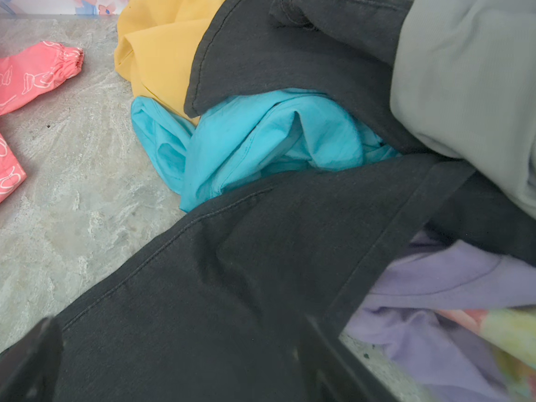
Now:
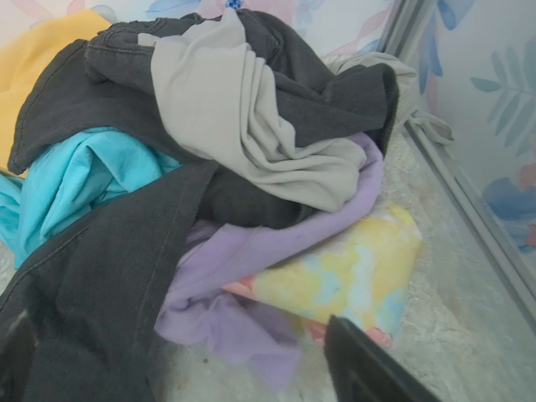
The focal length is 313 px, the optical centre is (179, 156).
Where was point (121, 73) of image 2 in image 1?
[345, 26]
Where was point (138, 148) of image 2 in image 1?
[346, 120]
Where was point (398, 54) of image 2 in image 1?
out of view
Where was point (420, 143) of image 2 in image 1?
out of view
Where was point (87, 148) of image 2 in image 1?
[295, 113]
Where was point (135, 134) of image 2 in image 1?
[348, 105]
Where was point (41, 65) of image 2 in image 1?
out of view
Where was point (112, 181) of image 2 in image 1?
[296, 148]
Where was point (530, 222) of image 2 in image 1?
out of view
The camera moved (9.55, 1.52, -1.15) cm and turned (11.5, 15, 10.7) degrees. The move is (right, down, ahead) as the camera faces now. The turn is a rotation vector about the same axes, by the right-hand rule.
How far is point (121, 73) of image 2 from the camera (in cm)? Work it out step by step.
In image 1: (345, 26)
Lens distortion: small, but non-square pixels can throw off triangulation
Depth ≈ 27.6 cm
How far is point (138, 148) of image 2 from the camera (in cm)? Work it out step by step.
In image 1: (346, 120)
Lens distortion: small
With the camera's turn undone = (346, 120) rotated by (-11.5, -15, -10.7) degrees = (248, 163)
Parallax in x = 248 - 138 = 110 px
Pixels from centre = 248 - 179 = 69 px
Depth = (focal length * move right - pixels from centre * move ahead) / parallax = (313 * 9.55 - 69 * (-1.15)) / 110 = (2989.15 - (-79.35)) / 110 = 3068.5 / 110 = 27.9 cm
